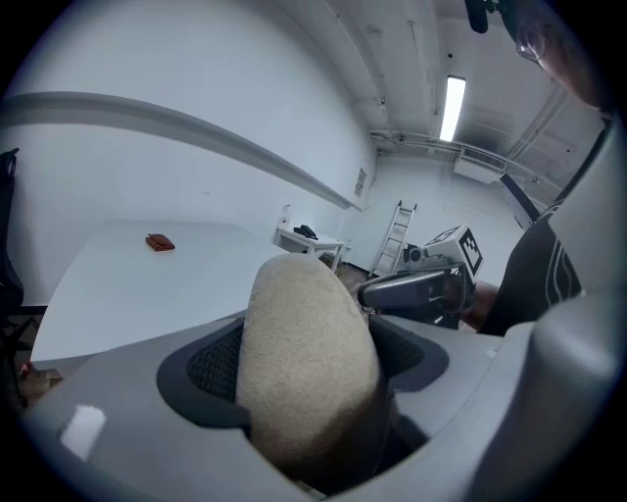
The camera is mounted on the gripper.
### please estimate depth for the spot at pixel (x=368, y=266)
Measure in meters. Reply in plain English.
Somewhere near 3.17 meters.

### please estimate depth for the spot at pixel (x=275, y=118)
Measure in meters. Reply in plain English.
Somewhere near 0.97 meters.

### please estimate depth for the spot at pixel (x=415, y=238)
Measure in meters. Reply in plain English.
Somewhere near 2.65 meters.

### please estimate depth for the spot at pixel (x=436, y=216)
Measure in meters. Reply in plain English.
Somewhere near 2.41 meters.

